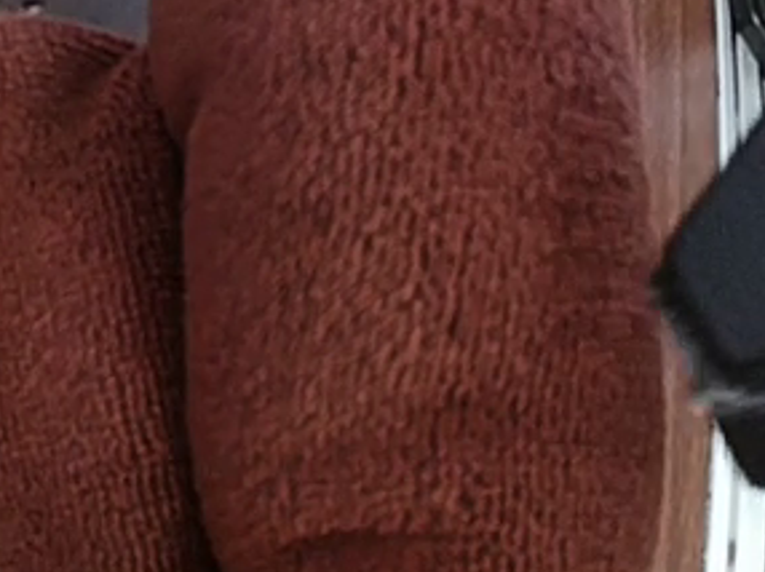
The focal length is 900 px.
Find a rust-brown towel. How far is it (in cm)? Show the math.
Pixel: (391, 38)
Opposite edges: (189, 383), (655, 337)
Span in the image = sqrt((655 - 189)**2 + (383 - 337)**2) = 468 px
Real span ~ 4.5 cm
Depth = focal length * real span / span in the image = 900 * 4.5 / 468 = 8.7 cm
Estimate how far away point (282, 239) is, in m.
0.080
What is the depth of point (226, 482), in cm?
8.0
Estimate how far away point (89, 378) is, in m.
0.085
